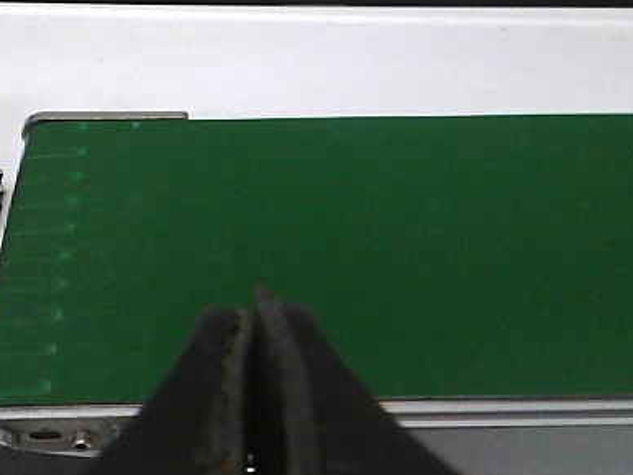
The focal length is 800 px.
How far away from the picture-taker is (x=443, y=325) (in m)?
0.32

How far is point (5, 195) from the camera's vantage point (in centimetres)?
43.4

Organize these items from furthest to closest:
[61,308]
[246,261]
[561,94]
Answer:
[561,94] → [246,261] → [61,308]

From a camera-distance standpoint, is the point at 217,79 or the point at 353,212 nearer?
the point at 353,212

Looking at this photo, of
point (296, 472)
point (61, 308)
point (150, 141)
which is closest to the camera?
point (296, 472)

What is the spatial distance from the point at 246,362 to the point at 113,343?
21.8 centimetres

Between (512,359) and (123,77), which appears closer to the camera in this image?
(512,359)

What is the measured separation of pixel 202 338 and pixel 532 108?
0.44 meters

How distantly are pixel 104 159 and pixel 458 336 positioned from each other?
6.90 inches

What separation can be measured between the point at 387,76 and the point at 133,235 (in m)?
0.24

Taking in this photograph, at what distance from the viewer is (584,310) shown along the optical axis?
1.094 feet

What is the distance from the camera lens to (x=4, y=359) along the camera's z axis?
29.9 centimetres

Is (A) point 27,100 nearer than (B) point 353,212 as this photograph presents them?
No

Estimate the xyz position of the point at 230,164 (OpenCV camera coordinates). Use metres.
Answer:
(-0.040, -0.034, 0.369)

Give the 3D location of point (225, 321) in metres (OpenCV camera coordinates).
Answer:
(-0.012, 0.011, 0.107)

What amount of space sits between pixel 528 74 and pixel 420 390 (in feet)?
0.96

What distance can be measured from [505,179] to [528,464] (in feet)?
0.40

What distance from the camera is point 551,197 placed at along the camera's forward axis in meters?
0.37

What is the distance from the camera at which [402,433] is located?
80 mm

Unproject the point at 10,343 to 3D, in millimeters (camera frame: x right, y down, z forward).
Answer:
(-117, 40, 303)

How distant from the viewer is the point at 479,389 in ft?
1.01

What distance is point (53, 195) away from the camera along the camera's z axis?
1.149ft

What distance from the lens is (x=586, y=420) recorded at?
12.43 inches
